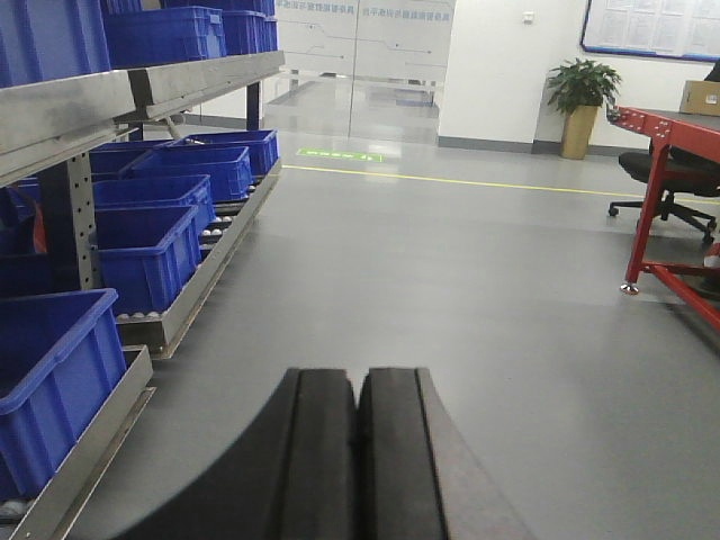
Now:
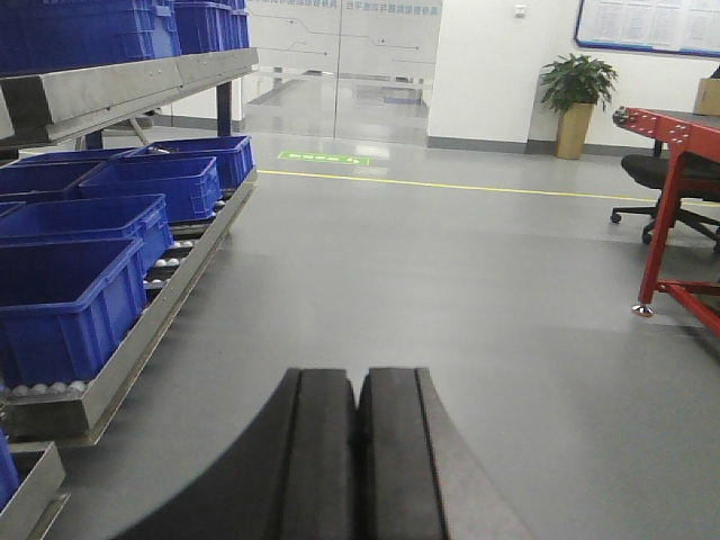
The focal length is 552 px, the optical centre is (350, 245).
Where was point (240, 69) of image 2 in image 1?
[270, 69]
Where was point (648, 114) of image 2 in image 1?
[637, 112]
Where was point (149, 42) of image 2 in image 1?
[204, 44]
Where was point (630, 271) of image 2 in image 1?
[623, 257]
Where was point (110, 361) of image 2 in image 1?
[178, 299]
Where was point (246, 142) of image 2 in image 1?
[273, 135]
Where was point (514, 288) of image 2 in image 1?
[514, 269]
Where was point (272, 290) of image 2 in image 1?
[296, 266]
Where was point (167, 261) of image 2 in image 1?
[211, 231]
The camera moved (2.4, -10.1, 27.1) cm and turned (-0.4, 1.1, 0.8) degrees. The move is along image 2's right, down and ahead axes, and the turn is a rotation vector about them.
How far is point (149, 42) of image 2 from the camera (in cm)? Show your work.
Match in image 1: (204, 44)
Lens distortion: small
With the camera's turn undone = (204, 44) rotated by (0.4, -1.1, -0.8) degrees = (189, 41)
Shift in x = 189 - 149 = 40 px
Pixels from centre = 189 - 350 = -161 px
Depth = (focal length * move right - pixels from centre * move ahead) / shift = (552 * 2.4 - (-161) * 27.1) / 40 = (1324.8 - (-4363.1)) / 40 = 5687.9 / 40 = 142.2 cm
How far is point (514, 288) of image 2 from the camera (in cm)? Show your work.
Match in image 1: (514, 269)
Lens distortion: small
With the camera's turn undone = (514, 269) rotated by (0.4, -1.1, -0.8) degrees = (503, 263)
Shift in y = 263 - 288 = -25 px
Pixels from centre = 263 - 245 = 18 px
Depth = (focal length * move down - pixels from centre * move ahead) / shift = (552 * (-10.1) - 18 * 27.1) / (-25) = (-5575.2 - 487.8) / (-25) = -6063 / (-25) = 242.5 cm
